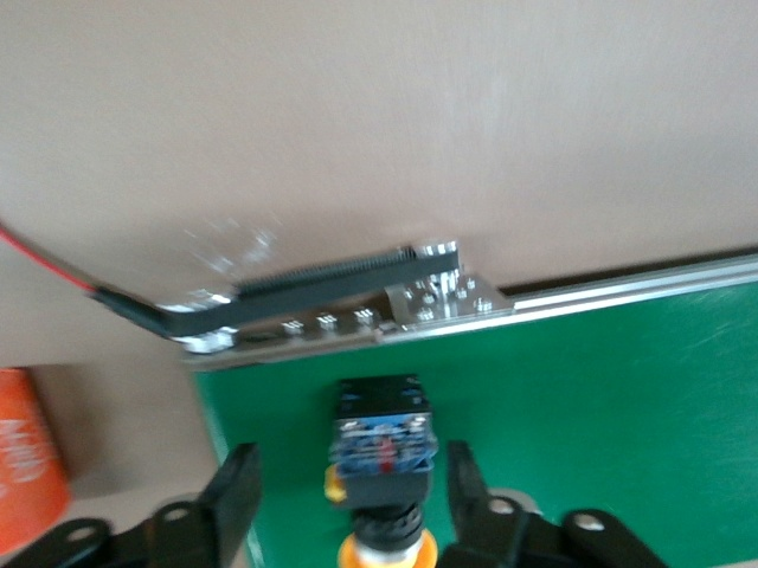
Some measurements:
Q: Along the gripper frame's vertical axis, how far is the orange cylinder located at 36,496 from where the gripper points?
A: Down by 1.9 inches.
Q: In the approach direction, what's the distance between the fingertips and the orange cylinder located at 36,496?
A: 2.4 inches.
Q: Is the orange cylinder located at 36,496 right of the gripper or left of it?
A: Left.
